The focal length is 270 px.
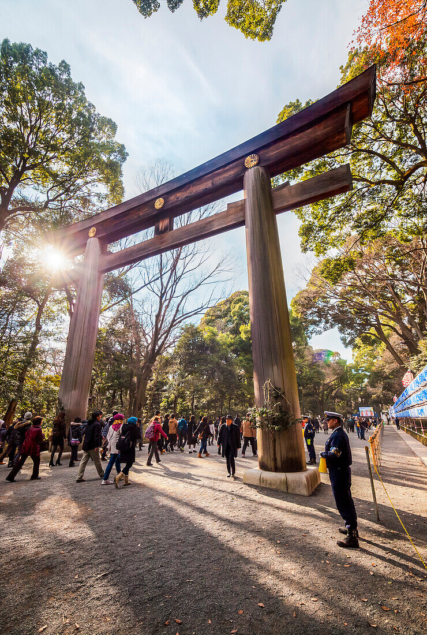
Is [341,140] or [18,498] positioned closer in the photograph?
[18,498]

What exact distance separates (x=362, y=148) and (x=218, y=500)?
1121 centimetres

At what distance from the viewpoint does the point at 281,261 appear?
6719 mm

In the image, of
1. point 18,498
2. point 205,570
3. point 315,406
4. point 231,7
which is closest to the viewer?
point 205,570

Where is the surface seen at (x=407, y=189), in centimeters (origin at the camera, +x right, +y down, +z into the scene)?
(678, -448, 959)

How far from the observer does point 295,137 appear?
6934 millimetres

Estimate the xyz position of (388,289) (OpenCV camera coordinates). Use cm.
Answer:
(996, -159, 1563)

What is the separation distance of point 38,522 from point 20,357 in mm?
10279

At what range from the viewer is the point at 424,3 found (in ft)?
21.1

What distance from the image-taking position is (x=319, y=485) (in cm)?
599

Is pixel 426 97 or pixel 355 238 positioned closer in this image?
pixel 426 97

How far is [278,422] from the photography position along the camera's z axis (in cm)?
560

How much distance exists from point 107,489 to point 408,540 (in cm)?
522

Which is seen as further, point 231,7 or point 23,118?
point 23,118

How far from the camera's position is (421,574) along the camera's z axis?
8.64ft

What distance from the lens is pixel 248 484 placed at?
5.75m

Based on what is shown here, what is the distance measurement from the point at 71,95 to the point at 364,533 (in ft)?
60.0

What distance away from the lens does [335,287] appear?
1825 centimetres

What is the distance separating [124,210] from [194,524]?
31.9 feet

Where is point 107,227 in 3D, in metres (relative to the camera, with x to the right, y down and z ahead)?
(-4.18, -3.54, 10.85)

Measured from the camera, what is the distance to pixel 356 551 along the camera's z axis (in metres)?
3.14

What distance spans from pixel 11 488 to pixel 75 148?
1451 centimetres

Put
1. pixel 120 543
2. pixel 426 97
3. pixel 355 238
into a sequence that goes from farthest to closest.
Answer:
pixel 355 238 → pixel 426 97 → pixel 120 543
